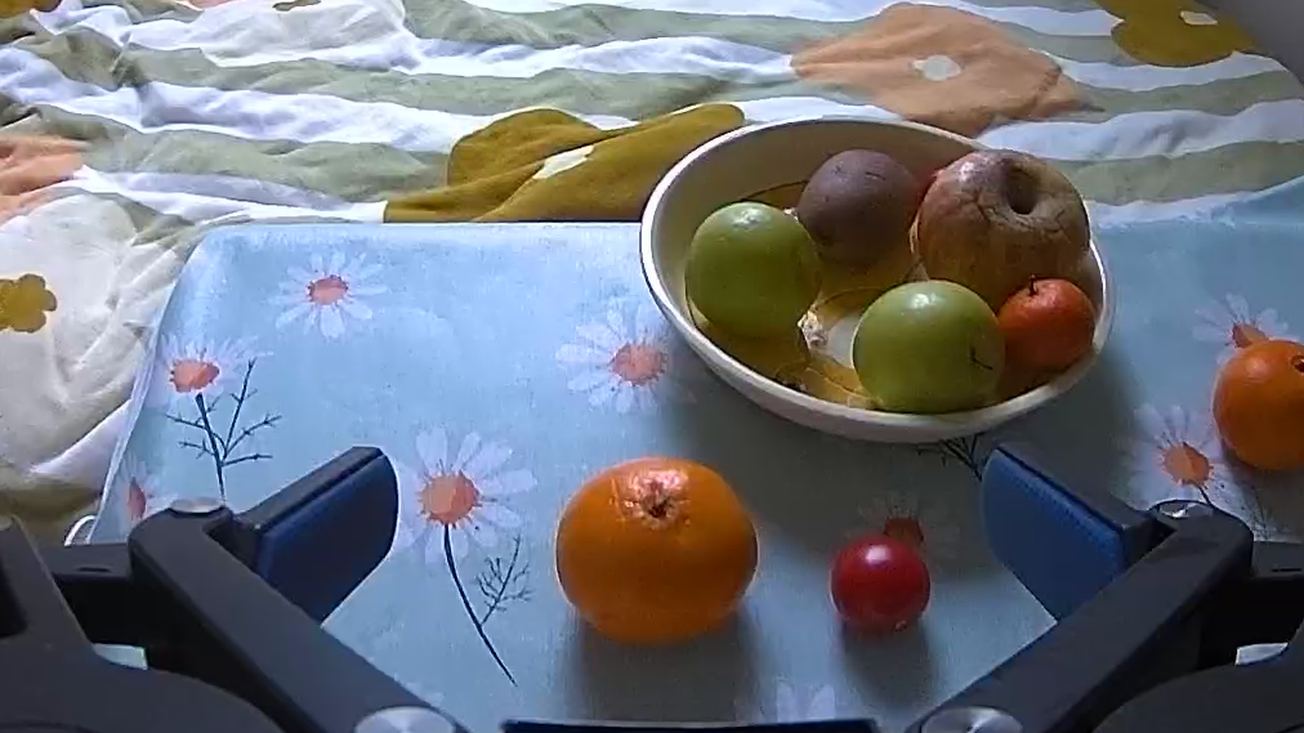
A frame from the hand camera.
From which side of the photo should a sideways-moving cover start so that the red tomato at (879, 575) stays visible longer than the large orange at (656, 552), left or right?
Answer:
left
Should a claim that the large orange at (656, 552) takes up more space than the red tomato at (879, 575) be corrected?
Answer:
no
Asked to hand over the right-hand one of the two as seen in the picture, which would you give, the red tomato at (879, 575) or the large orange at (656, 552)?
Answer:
the red tomato
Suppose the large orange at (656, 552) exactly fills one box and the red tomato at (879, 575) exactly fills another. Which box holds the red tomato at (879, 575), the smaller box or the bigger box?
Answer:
the smaller box
